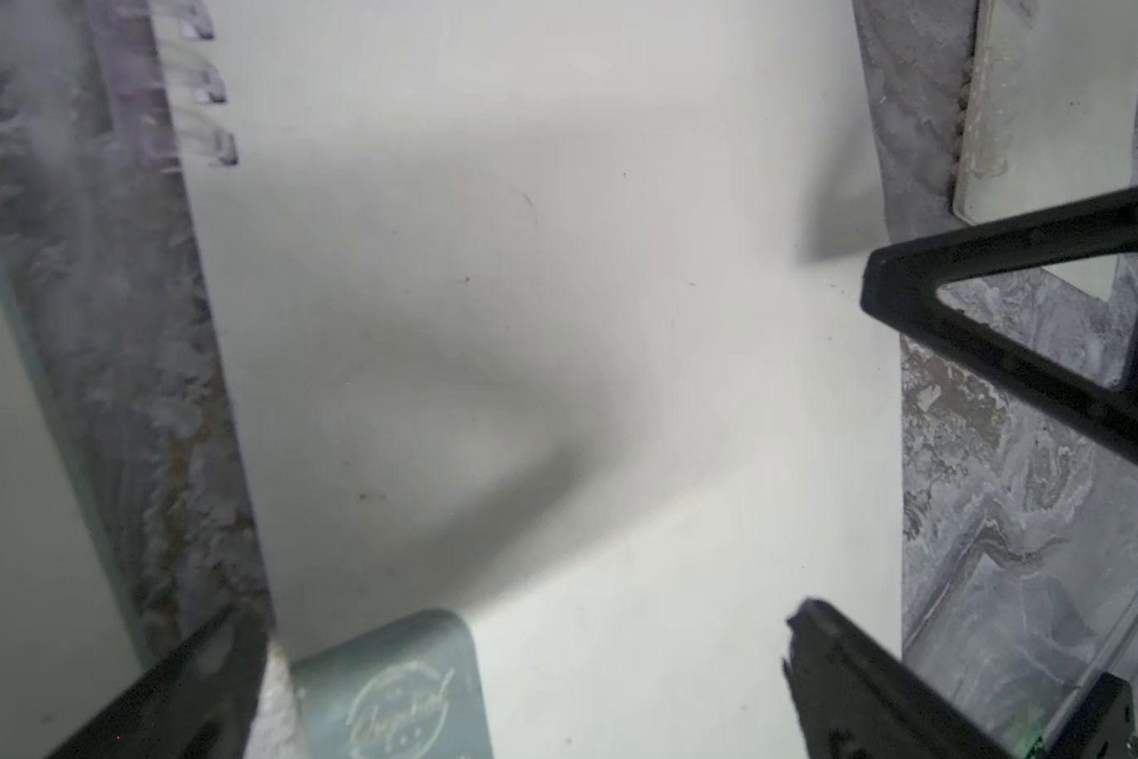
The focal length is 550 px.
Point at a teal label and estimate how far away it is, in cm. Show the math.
Position in the image: (386, 693)
Edges: (309, 755), (486, 723)
Size in pixels = sqrt((486 - 309)^2 + (755 - 723)^2) = 180 px
Physical size: about 3.7 cm
Depth = focal length * physical size / size in pixels = 550 * 3.7 / 180 = 11.3 cm
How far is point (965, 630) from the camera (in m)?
0.230
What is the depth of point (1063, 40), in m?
0.249
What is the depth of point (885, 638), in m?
0.202
